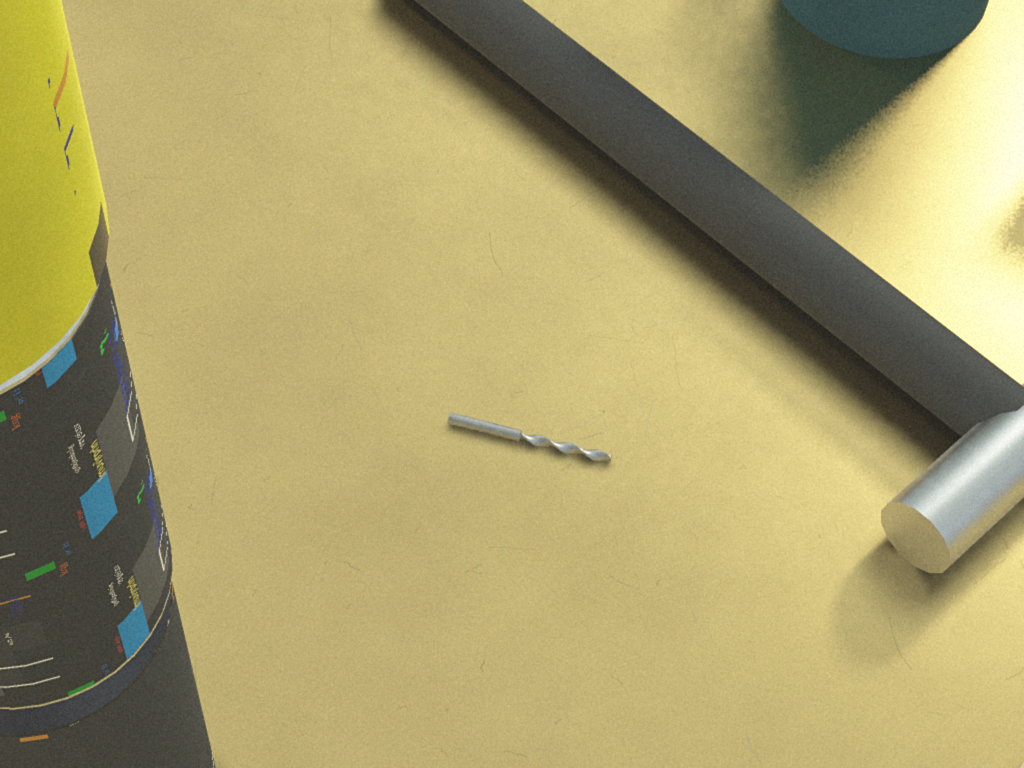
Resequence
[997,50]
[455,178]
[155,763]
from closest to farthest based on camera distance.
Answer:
[155,763]
[455,178]
[997,50]

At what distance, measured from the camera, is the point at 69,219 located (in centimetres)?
30.6

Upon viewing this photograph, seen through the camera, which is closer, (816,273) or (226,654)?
(226,654)

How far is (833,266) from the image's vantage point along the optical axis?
24.49 inches

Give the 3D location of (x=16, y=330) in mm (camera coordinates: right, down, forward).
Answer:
(-80, -9, 307)

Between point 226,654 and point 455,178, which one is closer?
point 226,654

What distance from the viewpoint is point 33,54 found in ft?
0.907

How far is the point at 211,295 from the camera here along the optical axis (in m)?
0.639

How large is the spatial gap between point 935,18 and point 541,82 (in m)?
0.150

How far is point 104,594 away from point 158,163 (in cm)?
30.6

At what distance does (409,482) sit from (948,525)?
0.547ft

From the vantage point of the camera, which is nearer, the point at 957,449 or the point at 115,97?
the point at 957,449

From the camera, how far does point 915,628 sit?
575 mm

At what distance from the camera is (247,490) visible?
1.952 feet

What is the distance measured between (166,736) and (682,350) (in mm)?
242

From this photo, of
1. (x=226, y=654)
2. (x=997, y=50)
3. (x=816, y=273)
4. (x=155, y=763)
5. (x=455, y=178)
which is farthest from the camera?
(x=997, y=50)

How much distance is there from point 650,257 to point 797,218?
5.3 cm

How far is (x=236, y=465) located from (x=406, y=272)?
0.310ft

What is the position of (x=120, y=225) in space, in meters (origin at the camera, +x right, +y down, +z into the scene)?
(-0.136, -0.055, 0.655)

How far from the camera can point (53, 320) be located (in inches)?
12.34

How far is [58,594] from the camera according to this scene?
1.252 ft

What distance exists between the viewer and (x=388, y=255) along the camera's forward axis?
65.1cm

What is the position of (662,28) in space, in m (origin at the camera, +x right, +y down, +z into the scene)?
(0.057, -0.135, 0.719)
